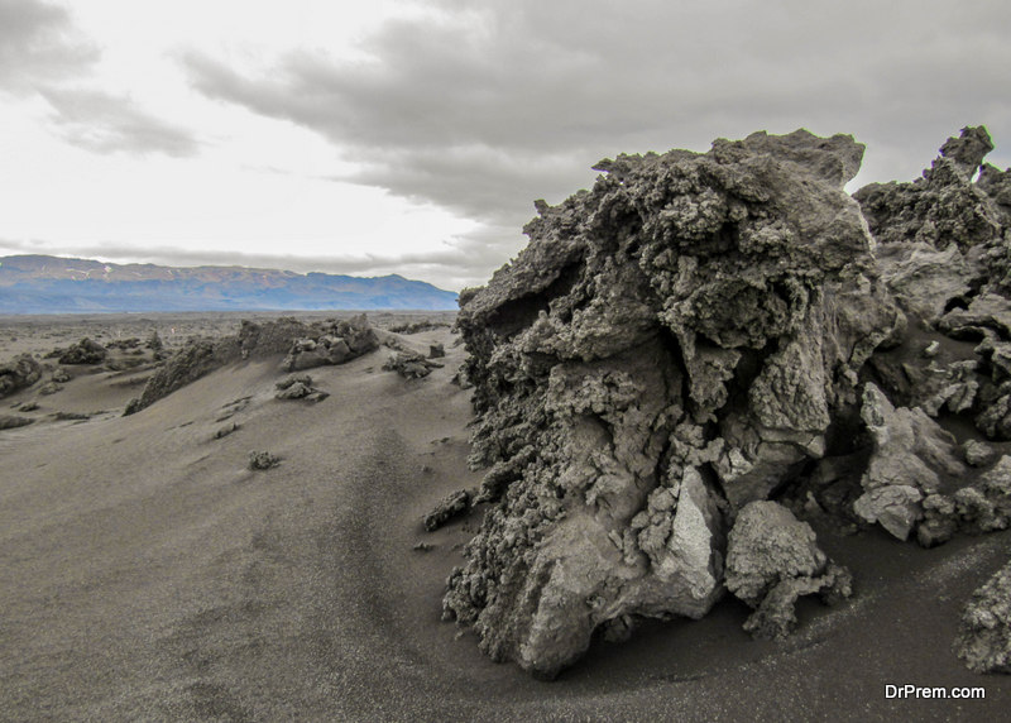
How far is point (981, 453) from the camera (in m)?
4.188
